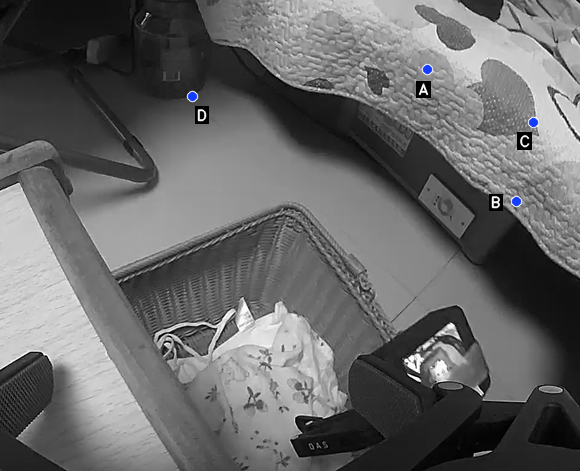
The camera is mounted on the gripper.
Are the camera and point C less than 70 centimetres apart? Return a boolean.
True

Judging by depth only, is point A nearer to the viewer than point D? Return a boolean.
True

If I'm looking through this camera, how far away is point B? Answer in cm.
Roughly 58.7 centimetres.

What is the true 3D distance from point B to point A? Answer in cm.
Roughly 21.4 centimetres.

